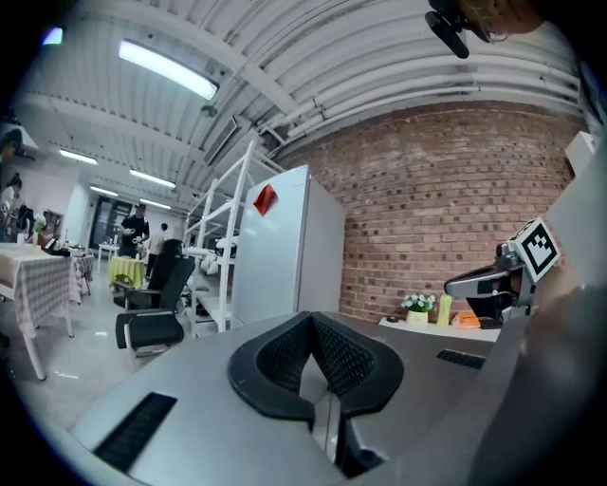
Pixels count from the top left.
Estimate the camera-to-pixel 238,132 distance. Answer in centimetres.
149.0 centimeters
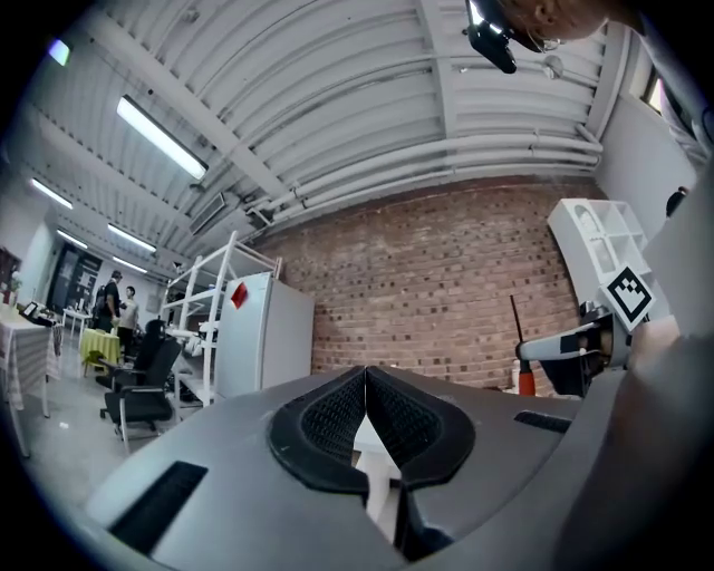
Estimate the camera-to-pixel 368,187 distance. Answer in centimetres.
149.2 centimeters
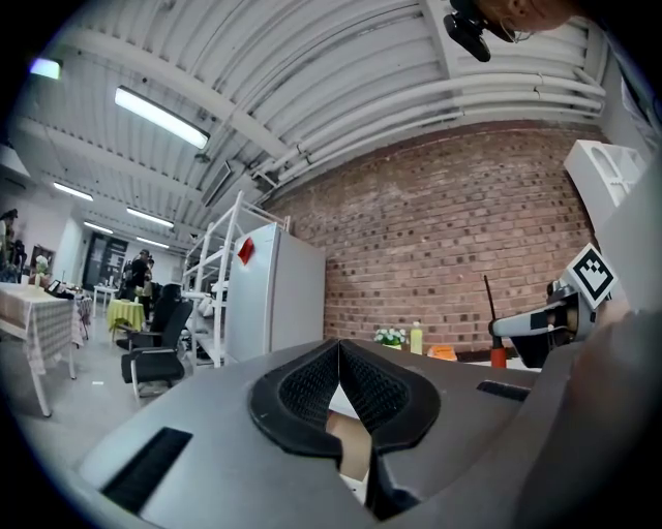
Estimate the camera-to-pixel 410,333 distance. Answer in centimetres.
86.0 centimeters
